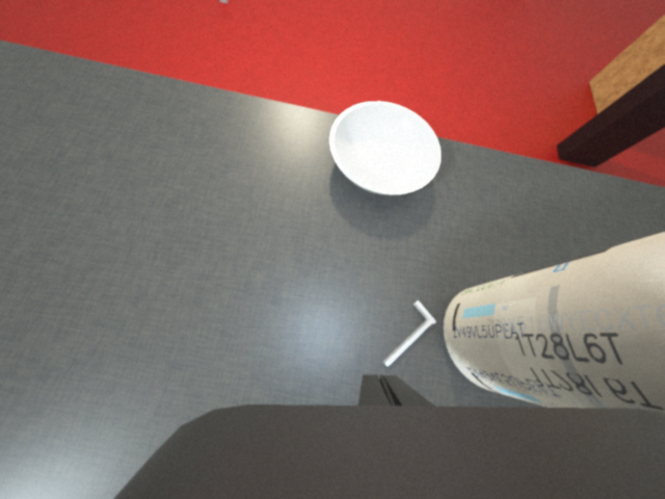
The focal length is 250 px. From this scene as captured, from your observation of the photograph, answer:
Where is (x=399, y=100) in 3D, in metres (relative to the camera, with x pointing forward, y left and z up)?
(1.336, -0.359, 0.799)

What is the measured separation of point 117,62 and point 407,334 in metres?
1.792

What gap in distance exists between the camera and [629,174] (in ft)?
4.405

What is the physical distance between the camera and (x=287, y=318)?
0.160m

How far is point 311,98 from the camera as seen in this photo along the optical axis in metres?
1.272

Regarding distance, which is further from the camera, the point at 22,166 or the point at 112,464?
the point at 22,166

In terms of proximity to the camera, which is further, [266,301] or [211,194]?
[211,194]

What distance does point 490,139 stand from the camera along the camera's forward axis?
131.4 centimetres

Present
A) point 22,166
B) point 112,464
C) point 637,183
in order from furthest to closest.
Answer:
point 637,183
point 22,166
point 112,464

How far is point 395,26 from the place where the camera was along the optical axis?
1.539m

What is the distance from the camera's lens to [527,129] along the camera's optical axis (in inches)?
53.92

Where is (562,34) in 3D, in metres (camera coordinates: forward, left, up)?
(1.710, -1.579, 1.472)

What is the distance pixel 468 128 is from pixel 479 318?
4.965 ft

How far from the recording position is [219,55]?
4.264 ft

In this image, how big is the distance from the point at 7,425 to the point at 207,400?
0.319 feet

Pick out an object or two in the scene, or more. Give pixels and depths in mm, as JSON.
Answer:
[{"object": "bowl", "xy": [384, 148], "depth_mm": 210}, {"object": "can", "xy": [569, 331], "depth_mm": 86}, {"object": "hex key", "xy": [413, 336], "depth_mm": 162}]

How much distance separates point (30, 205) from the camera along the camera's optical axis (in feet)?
0.545

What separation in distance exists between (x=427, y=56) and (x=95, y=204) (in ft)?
6.117
